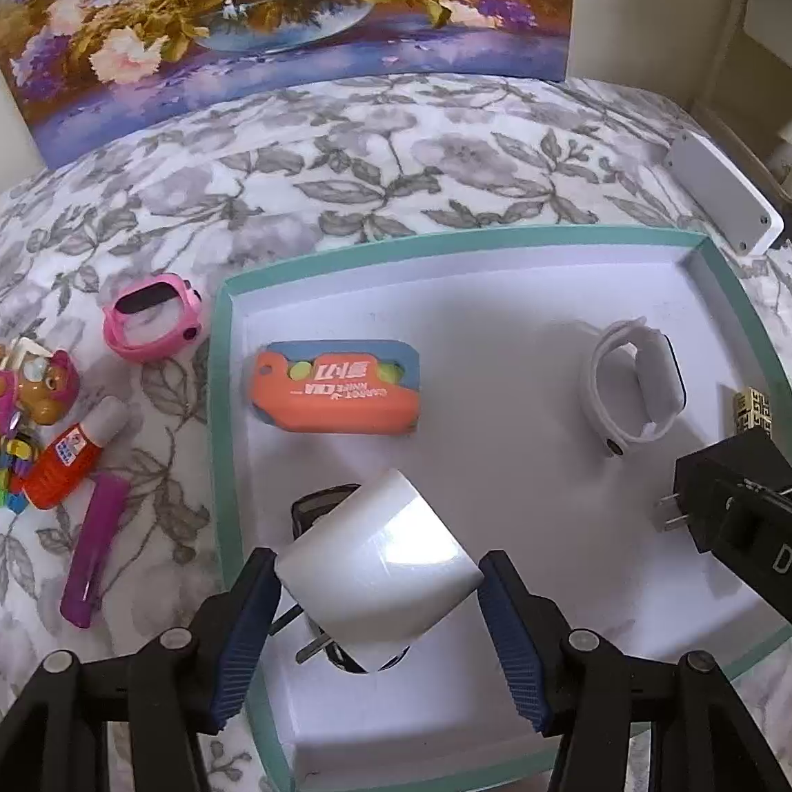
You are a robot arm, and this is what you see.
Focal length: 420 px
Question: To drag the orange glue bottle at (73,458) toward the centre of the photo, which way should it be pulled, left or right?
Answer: right

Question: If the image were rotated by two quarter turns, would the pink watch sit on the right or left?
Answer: right

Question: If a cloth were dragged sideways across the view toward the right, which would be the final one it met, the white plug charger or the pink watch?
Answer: the white plug charger

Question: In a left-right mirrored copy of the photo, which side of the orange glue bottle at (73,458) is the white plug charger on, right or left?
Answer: left

